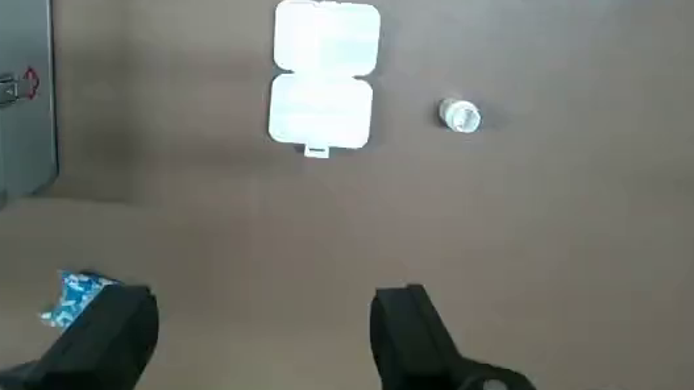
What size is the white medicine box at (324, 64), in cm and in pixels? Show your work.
True size ≈ 16.4 cm
Edges: (318, 157), (329, 2)
Apparent size = √((329 - 318)² + (157 - 2)²) = 155 px
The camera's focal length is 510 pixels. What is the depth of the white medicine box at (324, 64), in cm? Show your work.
Depth = focal length × true size / apparent size = 510 × 16.4 / 155 = 54.0 cm
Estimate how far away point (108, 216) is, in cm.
62.3
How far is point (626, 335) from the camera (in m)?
0.618
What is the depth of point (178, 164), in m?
0.602
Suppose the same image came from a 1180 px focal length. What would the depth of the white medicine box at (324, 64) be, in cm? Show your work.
Depth = focal length × true size / apparent size = 1180 × 16.4 / 155 = 124.9 cm
